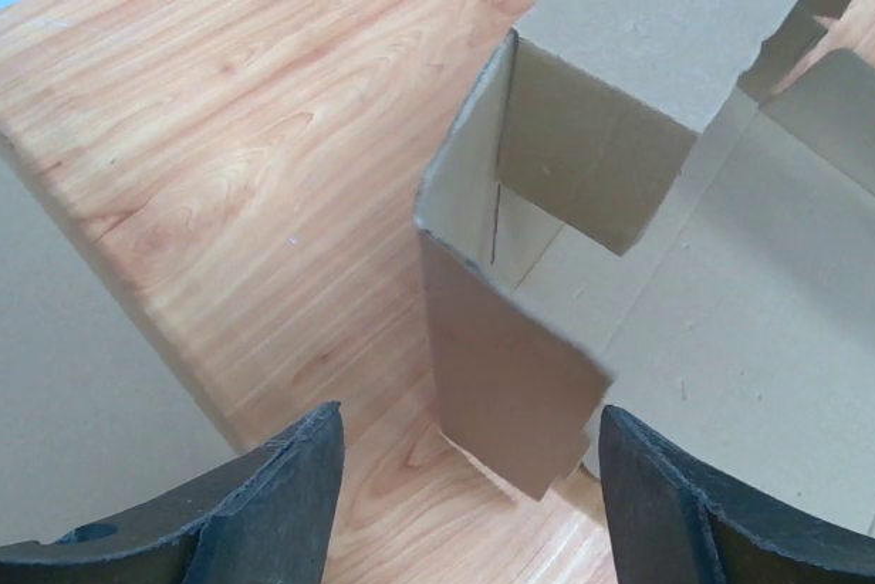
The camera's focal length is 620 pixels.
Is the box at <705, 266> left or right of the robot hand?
right
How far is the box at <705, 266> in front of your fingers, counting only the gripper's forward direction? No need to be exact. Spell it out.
nineteen centimetres
